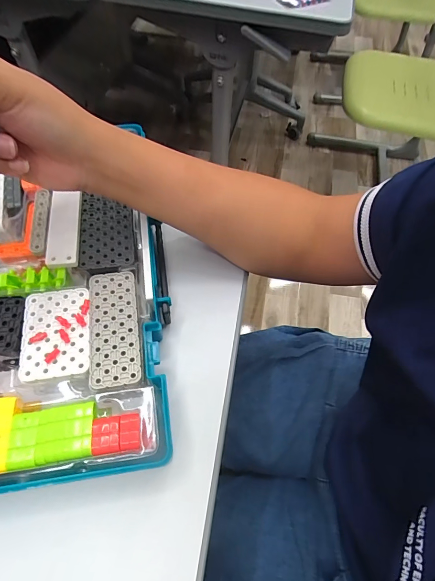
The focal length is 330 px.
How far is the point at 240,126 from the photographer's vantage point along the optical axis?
1478mm

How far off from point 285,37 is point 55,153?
60.8 centimetres

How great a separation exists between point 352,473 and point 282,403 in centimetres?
10.8

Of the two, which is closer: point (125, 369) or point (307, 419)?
point (125, 369)

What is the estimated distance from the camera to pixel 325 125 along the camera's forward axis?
141.0cm

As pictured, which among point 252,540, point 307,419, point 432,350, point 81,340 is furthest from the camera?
point 307,419

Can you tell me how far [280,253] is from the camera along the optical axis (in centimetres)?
31.9

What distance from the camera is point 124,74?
1419mm

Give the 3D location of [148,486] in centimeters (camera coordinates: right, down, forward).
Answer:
(-5.3, 15.0, 23.7)

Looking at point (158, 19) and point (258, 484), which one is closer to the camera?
point (258, 484)

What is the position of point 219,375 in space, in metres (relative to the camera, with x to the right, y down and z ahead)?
(0.002, 0.078, 0.289)

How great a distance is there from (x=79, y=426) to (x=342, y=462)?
27.1cm

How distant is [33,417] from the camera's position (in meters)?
0.23

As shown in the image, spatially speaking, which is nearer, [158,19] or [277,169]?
[158,19]

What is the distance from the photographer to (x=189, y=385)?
28.3cm

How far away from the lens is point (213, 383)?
0.28 meters

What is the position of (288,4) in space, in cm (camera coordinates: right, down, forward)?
(12.4, -49.3, 62.7)

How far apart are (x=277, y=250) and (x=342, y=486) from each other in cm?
25.4

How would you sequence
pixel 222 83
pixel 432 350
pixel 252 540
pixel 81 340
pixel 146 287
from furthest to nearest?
pixel 222 83 > pixel 252 540 > pixel 146 287 > pixel 81 340 > pixel 432 350

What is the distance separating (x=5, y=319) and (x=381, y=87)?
110.5 centimetres

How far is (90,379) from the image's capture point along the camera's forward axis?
240 mm

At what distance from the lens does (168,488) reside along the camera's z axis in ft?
0.78

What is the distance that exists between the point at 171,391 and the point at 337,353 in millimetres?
256
